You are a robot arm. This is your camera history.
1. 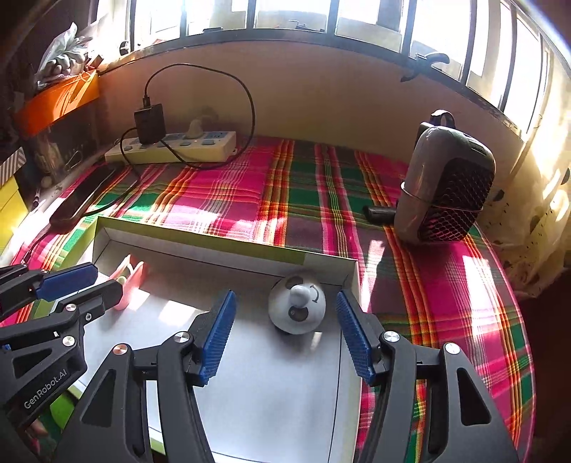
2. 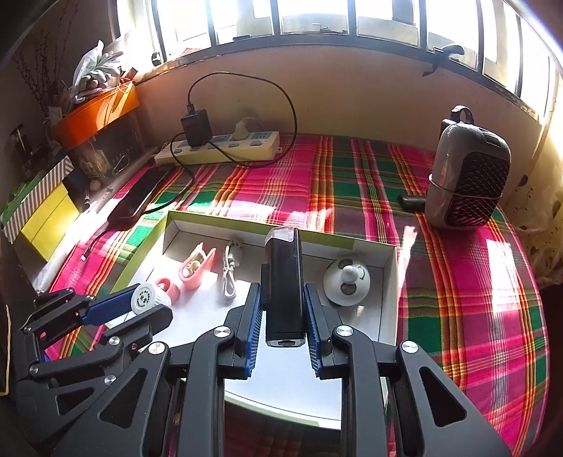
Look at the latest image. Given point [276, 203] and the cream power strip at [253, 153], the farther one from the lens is the cream power strip at [253, 153].
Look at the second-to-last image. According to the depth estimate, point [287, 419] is 102 millimeters from the camera.
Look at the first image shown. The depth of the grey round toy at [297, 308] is 137 millimeters.
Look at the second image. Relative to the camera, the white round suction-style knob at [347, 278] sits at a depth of 165 millimeters.
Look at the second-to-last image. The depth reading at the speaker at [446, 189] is 157 millimeters.
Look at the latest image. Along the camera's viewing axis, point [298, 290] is 103 millimeters out.
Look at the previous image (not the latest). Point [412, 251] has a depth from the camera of 213 millimeters.
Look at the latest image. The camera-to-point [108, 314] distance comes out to 112 millimeters.
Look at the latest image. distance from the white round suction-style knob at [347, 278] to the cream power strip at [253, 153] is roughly 264 millimeters
